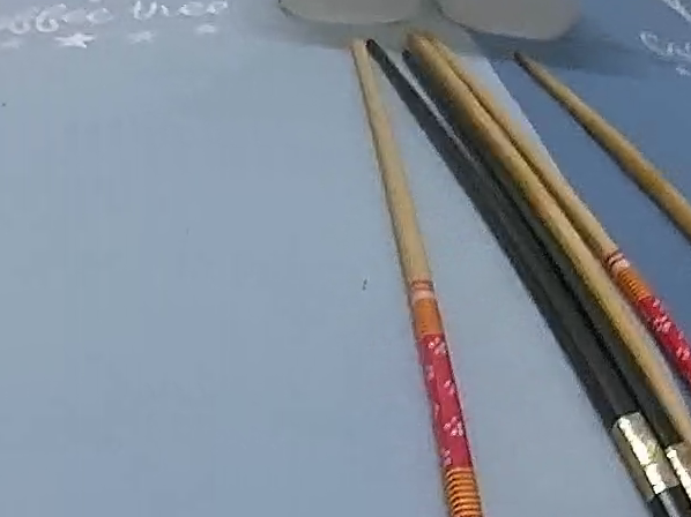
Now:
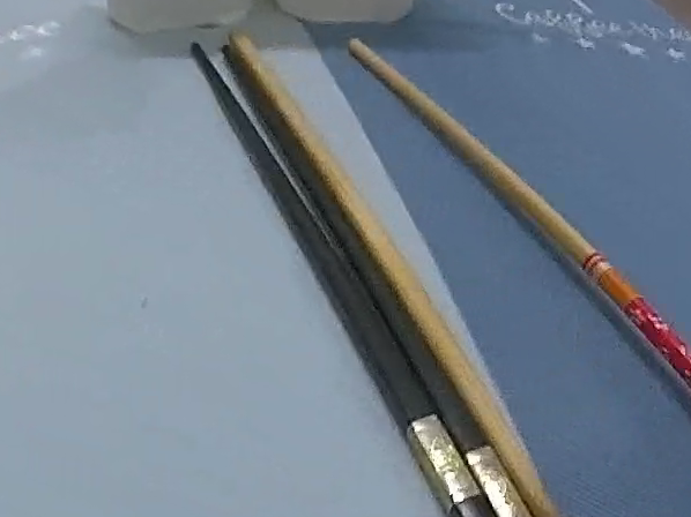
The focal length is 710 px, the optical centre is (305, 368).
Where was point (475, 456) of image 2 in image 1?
[672, 449]
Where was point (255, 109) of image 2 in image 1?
[440, 109]
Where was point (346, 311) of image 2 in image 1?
[550, 308]
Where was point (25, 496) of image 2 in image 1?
[261, 456]
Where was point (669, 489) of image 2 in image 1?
out of view
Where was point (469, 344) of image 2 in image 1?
[654, 350]
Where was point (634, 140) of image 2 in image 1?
out of view
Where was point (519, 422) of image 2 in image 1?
out of view
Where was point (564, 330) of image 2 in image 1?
out of view
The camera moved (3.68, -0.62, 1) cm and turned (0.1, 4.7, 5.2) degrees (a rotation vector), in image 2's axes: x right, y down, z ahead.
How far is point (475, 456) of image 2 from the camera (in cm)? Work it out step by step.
In image 1: (672, 449)
Lens distortion: too large to triangulate
Depth ≈ 13.8 cm
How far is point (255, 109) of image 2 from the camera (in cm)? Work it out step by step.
In image 1: (440, 109)
Lens distortion: too large to triangulate
Depth ≈ 23.2 cm
